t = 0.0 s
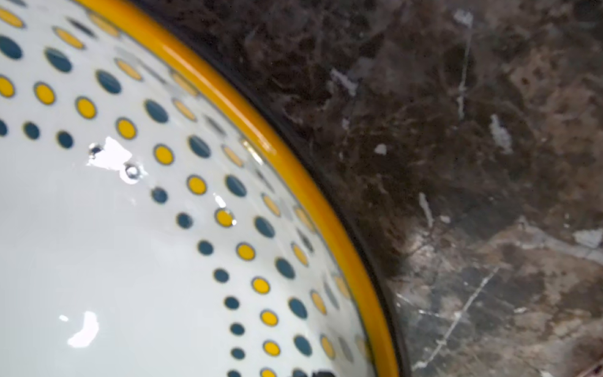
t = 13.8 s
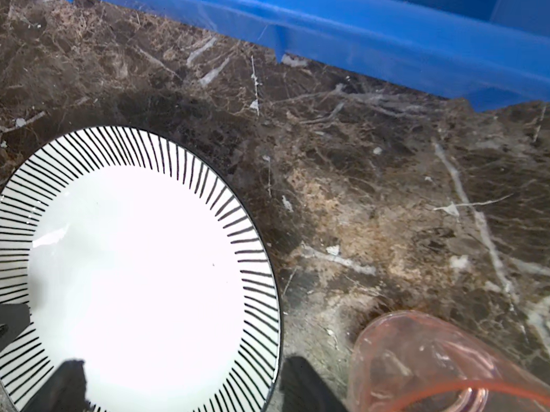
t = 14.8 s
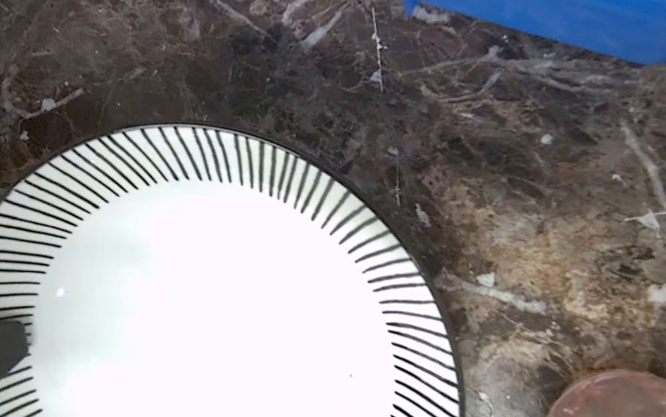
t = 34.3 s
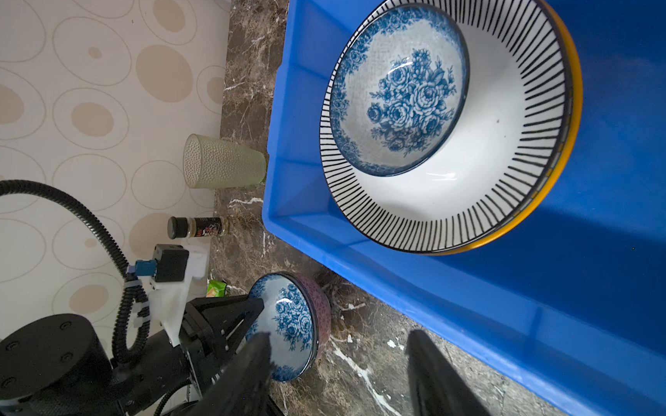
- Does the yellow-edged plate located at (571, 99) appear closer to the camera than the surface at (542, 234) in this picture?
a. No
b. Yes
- b
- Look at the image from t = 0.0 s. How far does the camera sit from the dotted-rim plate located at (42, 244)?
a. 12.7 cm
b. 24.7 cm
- a
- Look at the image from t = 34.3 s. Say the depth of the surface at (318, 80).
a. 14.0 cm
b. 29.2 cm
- b
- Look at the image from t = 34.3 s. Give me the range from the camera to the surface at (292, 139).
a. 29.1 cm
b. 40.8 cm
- a
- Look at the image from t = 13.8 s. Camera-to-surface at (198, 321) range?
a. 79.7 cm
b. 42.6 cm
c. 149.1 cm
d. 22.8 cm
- d
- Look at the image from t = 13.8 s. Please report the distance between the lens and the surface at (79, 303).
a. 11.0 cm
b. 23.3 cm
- b
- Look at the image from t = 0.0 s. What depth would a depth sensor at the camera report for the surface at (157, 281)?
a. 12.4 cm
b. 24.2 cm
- a
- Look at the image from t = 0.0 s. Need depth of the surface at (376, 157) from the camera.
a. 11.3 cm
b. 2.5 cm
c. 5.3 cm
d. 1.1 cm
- a
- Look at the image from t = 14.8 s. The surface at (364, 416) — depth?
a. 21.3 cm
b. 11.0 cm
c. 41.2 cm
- a
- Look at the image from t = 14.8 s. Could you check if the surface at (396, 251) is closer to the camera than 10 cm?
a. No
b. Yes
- a
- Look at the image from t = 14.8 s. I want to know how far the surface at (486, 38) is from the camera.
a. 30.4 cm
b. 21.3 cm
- b
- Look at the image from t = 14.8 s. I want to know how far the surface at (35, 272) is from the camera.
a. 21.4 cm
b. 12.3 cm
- a
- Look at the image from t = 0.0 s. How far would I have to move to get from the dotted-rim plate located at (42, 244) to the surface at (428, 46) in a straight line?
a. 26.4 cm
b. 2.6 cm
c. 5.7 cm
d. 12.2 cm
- d
